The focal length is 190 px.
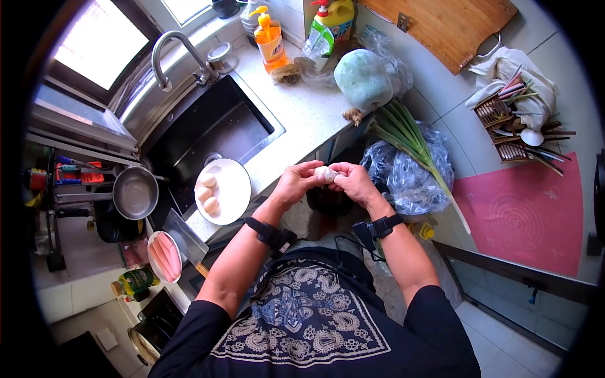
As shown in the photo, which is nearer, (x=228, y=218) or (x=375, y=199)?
(x=375, y=199)

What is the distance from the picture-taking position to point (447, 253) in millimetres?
1120

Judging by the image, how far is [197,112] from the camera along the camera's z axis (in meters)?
0.65

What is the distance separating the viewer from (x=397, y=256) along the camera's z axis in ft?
1.13

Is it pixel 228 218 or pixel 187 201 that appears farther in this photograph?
pixel 187 201

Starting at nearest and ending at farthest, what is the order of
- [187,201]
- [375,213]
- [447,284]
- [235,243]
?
[235,243] → [375,213] → [187,201] → [447,284]

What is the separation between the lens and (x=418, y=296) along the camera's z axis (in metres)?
0.28

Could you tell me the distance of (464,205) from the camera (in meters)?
0.70

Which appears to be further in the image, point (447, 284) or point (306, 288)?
point (447, 284)

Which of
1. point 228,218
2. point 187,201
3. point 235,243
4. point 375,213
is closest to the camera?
point 235,243

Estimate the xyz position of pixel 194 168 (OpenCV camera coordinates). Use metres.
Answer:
(-0.574, -0.143, 0.799)

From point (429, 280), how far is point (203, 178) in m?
0.65

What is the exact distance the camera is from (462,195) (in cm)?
68.2

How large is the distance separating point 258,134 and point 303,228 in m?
0.74

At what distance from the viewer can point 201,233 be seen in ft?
1.85

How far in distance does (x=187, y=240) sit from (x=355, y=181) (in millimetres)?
588

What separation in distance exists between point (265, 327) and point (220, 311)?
8.9 cm

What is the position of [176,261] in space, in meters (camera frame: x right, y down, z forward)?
(-0.480, 0.221, 0.524)

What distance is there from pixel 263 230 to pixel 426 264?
1.051 feet

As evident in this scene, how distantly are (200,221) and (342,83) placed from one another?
0.62 m

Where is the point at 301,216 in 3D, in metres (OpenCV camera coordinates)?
(-0.081, 0.126, 1.325)

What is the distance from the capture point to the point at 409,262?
32.4 centimetres

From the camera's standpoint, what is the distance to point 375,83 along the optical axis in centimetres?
44.3
